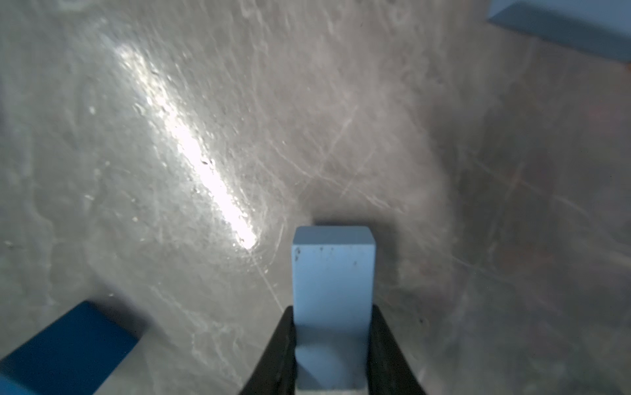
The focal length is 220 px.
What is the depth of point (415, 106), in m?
0.088
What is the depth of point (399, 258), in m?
0.103
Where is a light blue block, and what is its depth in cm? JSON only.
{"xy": [331, 251], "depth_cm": 7.4}
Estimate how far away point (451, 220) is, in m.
0.100
